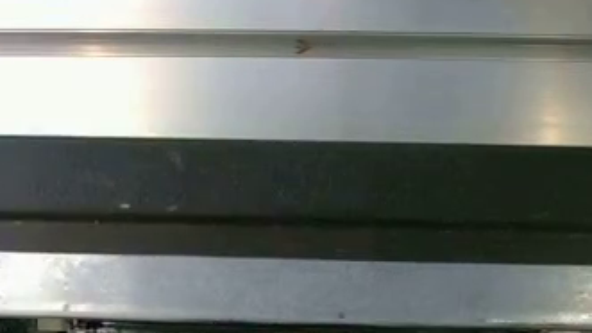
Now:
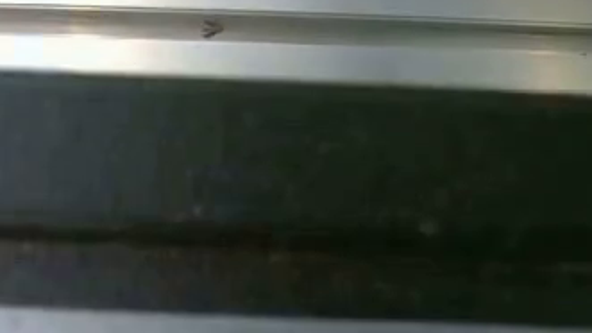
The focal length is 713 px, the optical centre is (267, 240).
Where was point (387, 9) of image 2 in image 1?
[456, 27]
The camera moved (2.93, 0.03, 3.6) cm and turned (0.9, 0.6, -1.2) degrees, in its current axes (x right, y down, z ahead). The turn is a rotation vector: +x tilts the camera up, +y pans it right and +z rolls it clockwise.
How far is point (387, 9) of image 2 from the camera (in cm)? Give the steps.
In image 1: (456, 27)
Lens distortion: small
Without the rotation = (456, 27) rotated by (-0.9, -0.6, 1.2) degrees = (451, 44)
Disparity in x = 451 - 387 = 64 px
Pixels from centre = 451 - 267 = 184 px
Depth = (focal length × move right - pixels from centre × move ahead) / disparity = (713 × 2.93 - 184 × 3.6) / 64 = (2089.09 - 662.4) / 64 = 1426.69 / 64 = 22.3 cm
